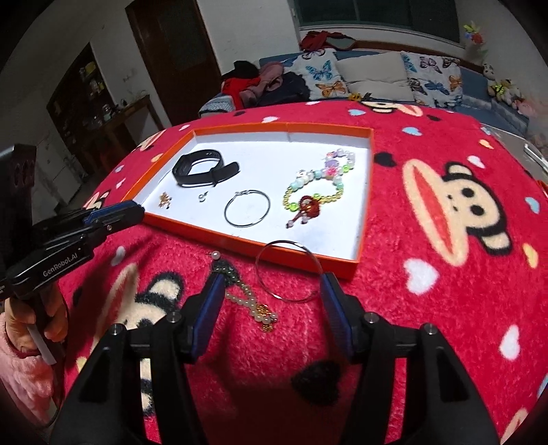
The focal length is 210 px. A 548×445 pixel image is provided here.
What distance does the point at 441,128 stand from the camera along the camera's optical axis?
9.91 inches

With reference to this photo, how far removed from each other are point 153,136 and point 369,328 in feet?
2.253

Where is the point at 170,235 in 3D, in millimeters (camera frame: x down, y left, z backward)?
(14, 117, -216)

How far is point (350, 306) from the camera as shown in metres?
0.085

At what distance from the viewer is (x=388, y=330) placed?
65 mm

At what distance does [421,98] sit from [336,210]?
5.545 ft

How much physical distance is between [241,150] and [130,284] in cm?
23.7

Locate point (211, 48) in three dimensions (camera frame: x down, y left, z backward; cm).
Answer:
(-168.3, 61.1, -142.5)

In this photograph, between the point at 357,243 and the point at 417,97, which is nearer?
the point at 357,243

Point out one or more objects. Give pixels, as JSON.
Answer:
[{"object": "pale bead strand", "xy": [246, 301]}, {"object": "thin hoop earring", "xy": [289, 270]}]

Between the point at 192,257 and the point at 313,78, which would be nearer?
the point at 192,257

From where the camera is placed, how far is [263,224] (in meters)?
0.198

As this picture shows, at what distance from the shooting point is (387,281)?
0.139m

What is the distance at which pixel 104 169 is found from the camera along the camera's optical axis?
2.013 m

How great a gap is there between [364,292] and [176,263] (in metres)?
0.171

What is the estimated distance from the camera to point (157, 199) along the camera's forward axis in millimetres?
269

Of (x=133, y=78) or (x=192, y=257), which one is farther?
(x=133, y=78)

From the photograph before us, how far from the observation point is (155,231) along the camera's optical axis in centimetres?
22.7
